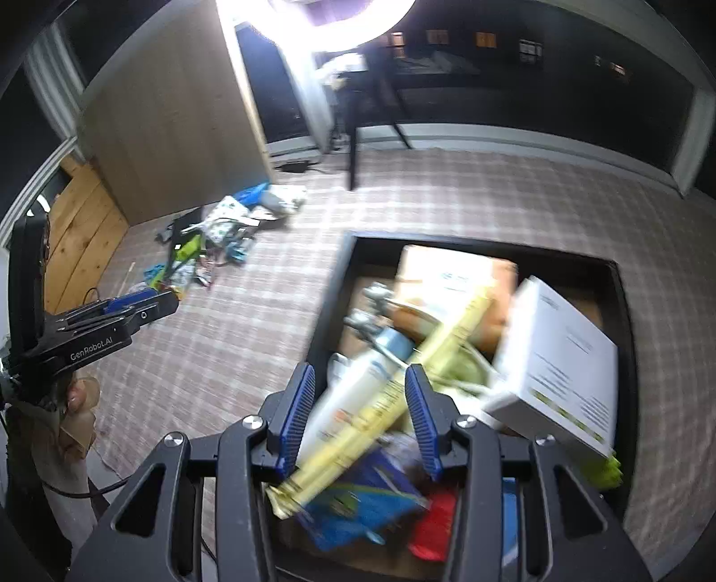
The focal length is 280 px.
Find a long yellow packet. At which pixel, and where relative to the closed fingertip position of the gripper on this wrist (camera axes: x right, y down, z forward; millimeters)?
(448, 331), offset (65, -10, 73)

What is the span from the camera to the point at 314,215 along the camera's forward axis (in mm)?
396

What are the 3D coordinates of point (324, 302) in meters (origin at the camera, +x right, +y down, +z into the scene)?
(-0.035, 0.005, 0.258)

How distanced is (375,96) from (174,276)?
1.437ft

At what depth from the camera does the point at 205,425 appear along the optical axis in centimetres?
26.0

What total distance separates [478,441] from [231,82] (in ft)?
1.678

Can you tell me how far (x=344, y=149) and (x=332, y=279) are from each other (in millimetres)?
345

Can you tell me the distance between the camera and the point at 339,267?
0.276 meters

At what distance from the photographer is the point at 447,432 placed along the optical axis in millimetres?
73

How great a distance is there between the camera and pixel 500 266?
0.770 ft

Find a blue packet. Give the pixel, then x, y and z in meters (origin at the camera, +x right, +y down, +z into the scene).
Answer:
(358, 502), at (-0.002, 0.151, 0.162)

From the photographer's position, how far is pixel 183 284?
1.214 ft

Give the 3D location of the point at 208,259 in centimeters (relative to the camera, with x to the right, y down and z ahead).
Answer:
(-23.8, -5.9, 37.7)

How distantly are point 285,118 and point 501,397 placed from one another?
0.591m

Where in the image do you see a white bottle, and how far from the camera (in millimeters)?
[354, 394], 202 millimeters

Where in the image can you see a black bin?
(331, 305)

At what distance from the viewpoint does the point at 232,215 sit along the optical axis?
387 millimetres

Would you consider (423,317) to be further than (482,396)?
Yes

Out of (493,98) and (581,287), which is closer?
(581,287)

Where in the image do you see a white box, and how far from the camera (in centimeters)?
(560, 367), 15.0 centimeters

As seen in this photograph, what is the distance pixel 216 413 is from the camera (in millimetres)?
266

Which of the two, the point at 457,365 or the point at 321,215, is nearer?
the point at 457,365
